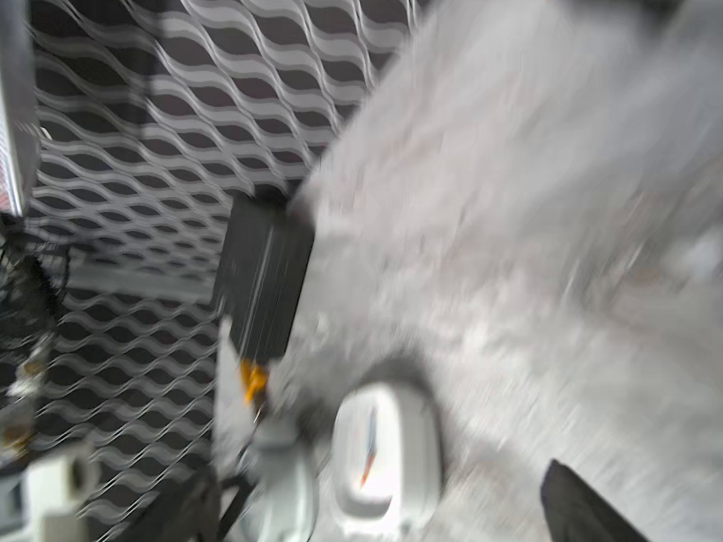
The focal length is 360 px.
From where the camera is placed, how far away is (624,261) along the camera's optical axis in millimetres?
178

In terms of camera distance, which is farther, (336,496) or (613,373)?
(336,496)

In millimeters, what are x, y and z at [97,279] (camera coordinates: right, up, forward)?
(-552, -18, 804)

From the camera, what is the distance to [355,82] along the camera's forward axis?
1.542 ft

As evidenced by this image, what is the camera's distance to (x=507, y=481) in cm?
21.1

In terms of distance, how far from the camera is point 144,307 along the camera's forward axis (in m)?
0.849

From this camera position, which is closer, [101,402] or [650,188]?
[650,188]

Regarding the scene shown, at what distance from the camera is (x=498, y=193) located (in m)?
0.254

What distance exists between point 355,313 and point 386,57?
0.291 m

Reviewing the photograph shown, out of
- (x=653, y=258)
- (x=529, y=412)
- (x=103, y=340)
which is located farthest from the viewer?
(x=103, y=340)

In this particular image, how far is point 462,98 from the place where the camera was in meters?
0.301

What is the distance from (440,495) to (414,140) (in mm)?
286

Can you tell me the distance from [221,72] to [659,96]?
449 millimetres

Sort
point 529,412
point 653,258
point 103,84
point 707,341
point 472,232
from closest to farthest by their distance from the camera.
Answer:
point 707,341, point 653,258, point 529,412, point 472,232, point 103,84

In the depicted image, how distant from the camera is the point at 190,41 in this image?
0.425m

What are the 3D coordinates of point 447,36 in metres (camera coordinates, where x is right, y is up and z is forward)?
(0.081, 0.202, 0.334)

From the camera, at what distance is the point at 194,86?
471 millimetres

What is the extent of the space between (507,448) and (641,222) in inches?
5.63

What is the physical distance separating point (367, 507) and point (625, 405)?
0.190 meters

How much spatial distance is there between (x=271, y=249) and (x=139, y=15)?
261 millimetres

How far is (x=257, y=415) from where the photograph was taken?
1.741ft

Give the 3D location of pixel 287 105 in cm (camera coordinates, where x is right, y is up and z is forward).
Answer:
(-9.7, 20.6, 49.7)

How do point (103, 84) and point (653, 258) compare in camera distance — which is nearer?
point (653, 258)
